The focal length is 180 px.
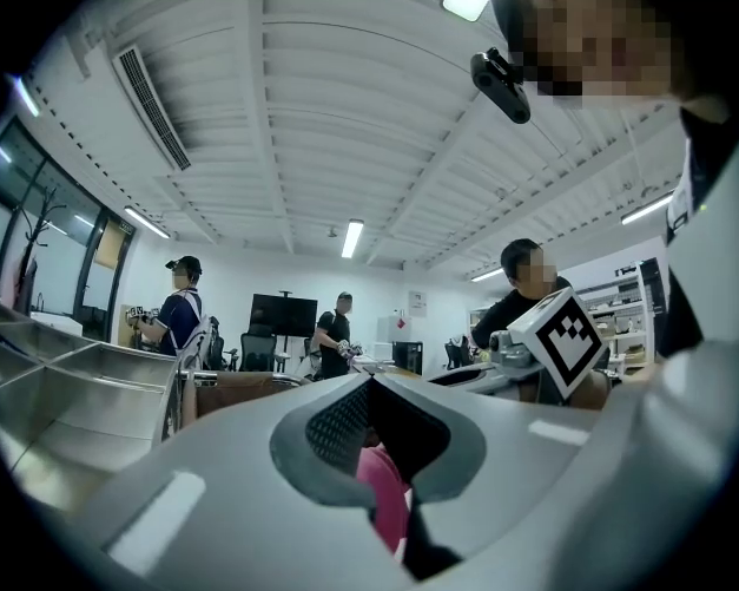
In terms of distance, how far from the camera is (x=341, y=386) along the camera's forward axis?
8.9cm

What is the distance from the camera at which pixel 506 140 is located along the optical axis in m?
1.225

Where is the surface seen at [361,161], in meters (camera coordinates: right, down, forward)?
(-0.093, -1.548, 1.736)

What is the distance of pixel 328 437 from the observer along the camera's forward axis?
0.222 ft

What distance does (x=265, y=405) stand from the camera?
65mm

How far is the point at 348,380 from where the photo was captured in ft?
0.318

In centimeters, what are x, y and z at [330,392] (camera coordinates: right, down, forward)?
(-1.9, 4.8, 8.1)

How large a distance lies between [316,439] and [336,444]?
1.9 centimetres

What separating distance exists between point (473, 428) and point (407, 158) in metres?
2.328

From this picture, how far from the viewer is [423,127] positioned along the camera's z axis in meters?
1.305

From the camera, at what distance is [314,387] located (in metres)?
0.088

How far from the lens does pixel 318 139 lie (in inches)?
56.82

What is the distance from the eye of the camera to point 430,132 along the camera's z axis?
1.344 m

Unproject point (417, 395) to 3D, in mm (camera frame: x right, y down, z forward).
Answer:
(23, 47, 77)
